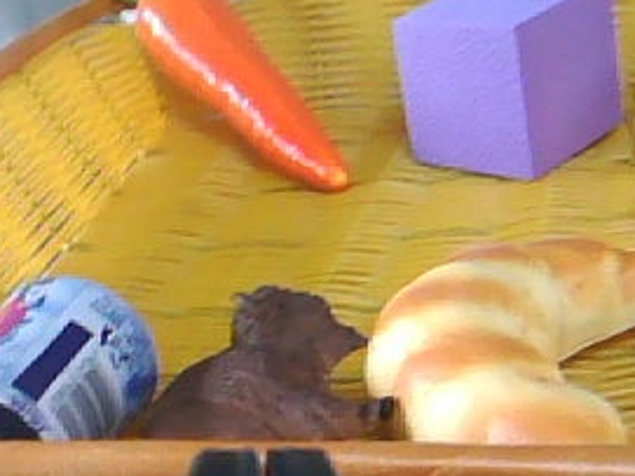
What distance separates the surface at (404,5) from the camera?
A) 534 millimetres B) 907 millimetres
A)
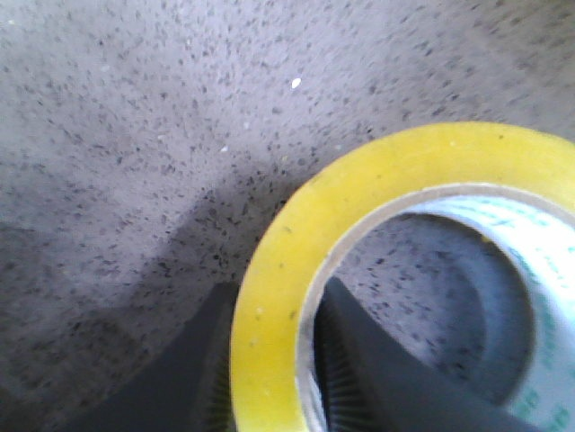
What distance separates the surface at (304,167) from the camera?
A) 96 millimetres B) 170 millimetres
B)
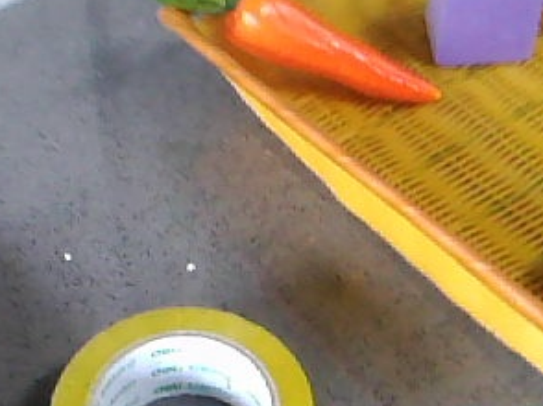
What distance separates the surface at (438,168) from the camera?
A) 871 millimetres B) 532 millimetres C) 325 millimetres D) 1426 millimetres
B)
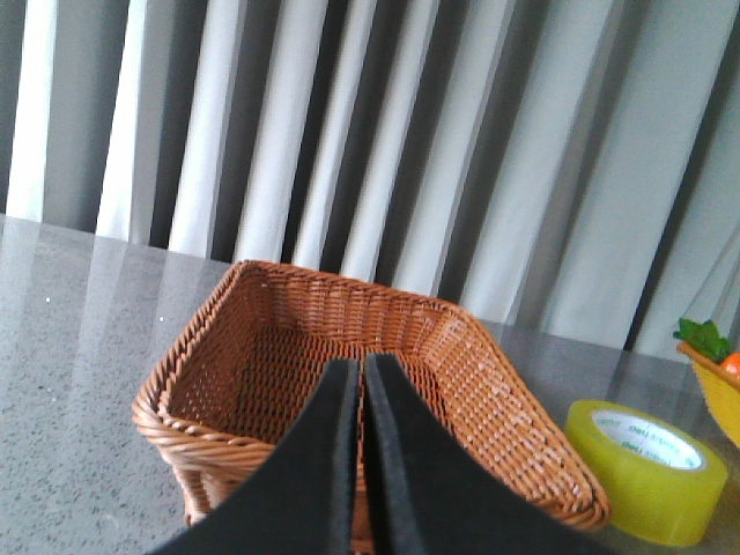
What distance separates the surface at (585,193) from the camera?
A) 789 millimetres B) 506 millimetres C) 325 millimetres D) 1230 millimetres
A)
